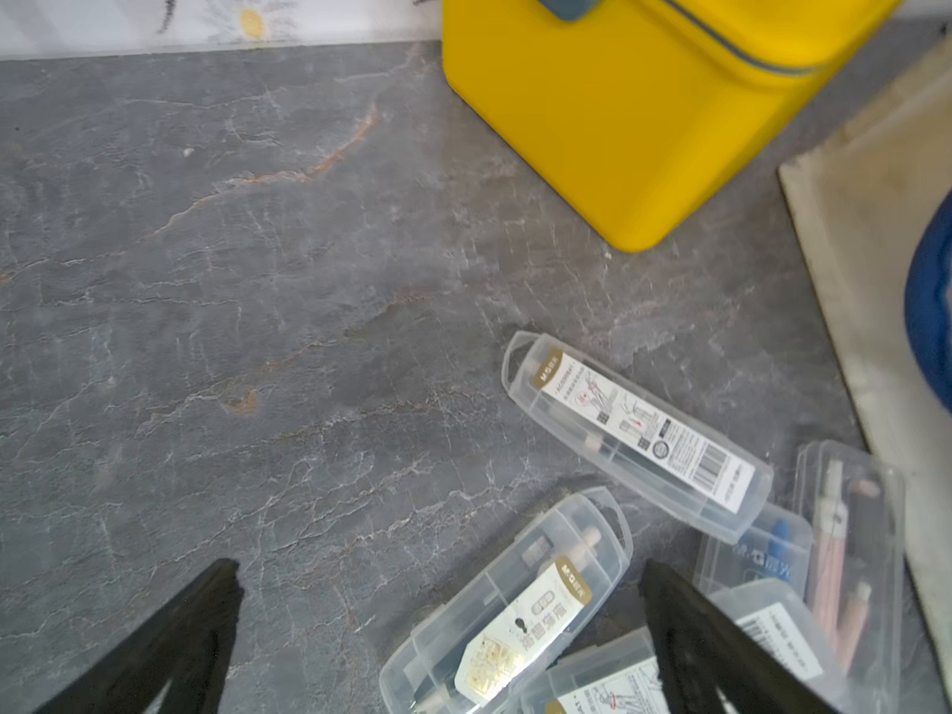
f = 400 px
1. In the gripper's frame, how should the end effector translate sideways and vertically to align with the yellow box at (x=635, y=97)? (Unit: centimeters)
8.8 centimeters to the right and 10.3 centimeters up
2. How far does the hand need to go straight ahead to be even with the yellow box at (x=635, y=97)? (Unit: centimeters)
approx. 14.9 centimeters
